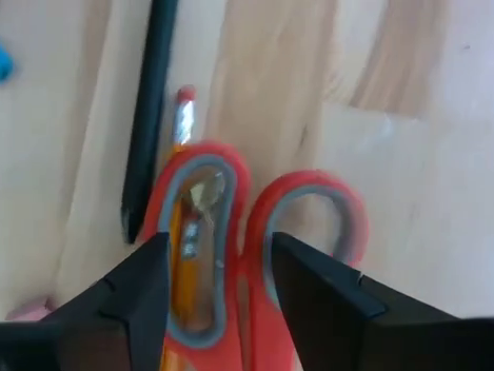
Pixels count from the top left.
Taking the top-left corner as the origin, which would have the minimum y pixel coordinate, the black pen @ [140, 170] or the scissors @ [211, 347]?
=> the black pen
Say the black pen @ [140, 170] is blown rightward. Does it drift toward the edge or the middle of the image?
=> the middle
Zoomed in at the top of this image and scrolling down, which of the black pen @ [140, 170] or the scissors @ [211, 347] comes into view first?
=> the black pen
